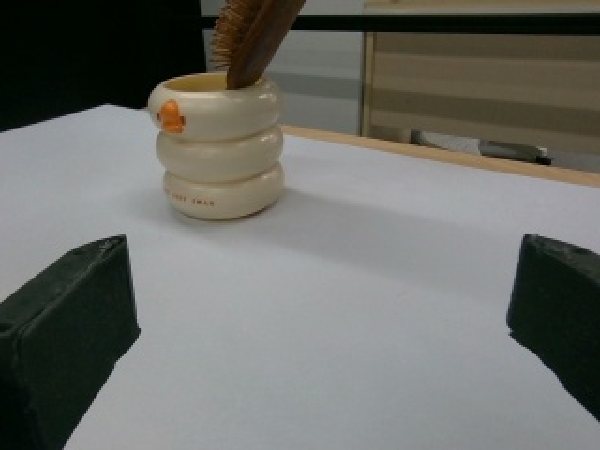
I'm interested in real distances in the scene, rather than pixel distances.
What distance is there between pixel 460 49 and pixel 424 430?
136.0 centimetres

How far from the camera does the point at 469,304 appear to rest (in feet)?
0.761

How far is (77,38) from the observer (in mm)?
1347

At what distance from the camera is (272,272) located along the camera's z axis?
0.263 metres

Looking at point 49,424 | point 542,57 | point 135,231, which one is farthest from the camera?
point 542,57

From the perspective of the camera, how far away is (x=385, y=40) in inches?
54.56

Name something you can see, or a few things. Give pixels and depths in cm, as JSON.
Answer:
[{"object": "cup", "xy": [220, 147], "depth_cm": 29.2}, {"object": "brush", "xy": [254, 36], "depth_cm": 25.6}]

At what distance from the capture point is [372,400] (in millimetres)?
180

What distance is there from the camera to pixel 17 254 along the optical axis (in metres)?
0.287

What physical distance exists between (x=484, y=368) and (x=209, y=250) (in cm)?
18.4

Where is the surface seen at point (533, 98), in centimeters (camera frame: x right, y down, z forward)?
(70.7, -38.4, 125.2)

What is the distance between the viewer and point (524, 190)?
1.184 ft

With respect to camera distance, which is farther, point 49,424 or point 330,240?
point 330,240

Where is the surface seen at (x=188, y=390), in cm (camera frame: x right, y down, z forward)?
(-5.1, 7.6, 18.4)

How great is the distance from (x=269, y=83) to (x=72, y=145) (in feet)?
1.059

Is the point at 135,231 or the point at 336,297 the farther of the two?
the point at 135,231

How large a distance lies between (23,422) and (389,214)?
29.2 cm

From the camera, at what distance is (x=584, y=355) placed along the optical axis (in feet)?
0.255
